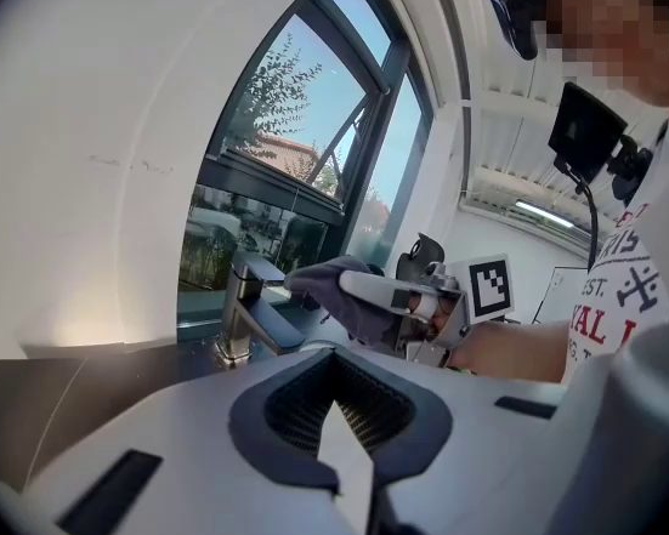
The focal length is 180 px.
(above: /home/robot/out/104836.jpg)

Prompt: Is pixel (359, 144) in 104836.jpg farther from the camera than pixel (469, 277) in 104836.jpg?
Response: yes

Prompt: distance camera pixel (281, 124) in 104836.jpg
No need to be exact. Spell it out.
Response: fifty-eight centimetres

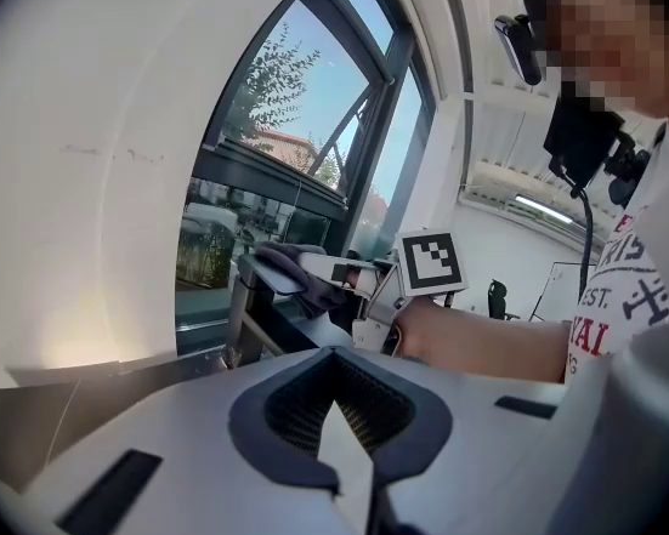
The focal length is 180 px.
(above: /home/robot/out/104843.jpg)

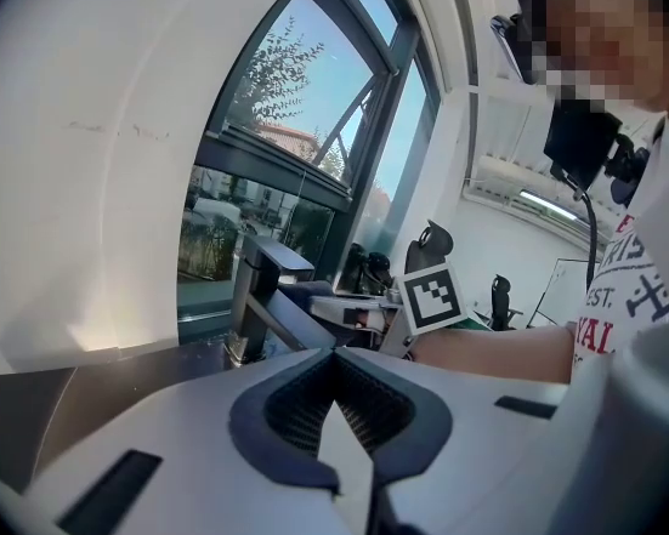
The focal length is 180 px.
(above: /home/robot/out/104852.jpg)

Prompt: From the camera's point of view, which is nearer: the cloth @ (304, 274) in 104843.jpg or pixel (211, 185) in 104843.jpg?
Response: the cloth @ (304, 274) in 104843.jpg

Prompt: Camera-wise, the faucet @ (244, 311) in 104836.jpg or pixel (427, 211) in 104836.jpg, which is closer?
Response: the faucet @ (244, 311) in 104836.jpg

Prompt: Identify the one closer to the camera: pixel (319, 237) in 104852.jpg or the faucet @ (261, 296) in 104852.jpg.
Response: the faucet @ (261, 296) in 104852.jpg

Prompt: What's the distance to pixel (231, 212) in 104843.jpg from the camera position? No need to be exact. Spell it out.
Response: sixty-two centimetres

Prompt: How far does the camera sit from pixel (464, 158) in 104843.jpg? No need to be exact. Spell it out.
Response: two hundred thirty-eight centimetres

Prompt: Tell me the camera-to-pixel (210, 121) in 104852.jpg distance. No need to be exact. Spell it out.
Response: thirty-two centimetres

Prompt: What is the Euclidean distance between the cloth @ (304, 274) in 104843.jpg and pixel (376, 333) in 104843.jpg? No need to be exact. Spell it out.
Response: eleven centimetres

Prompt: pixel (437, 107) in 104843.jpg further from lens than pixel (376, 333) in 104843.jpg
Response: yes

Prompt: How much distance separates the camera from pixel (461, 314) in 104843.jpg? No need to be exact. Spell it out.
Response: seventeen centimetres

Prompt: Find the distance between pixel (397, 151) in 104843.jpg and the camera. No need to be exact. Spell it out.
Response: one hundred thirty-one centimetres

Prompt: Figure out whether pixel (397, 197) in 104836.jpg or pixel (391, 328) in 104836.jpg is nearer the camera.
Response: pixel (391, 328) in 104836.jpg

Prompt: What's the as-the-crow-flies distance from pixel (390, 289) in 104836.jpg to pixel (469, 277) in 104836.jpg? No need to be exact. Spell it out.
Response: eight centimetres

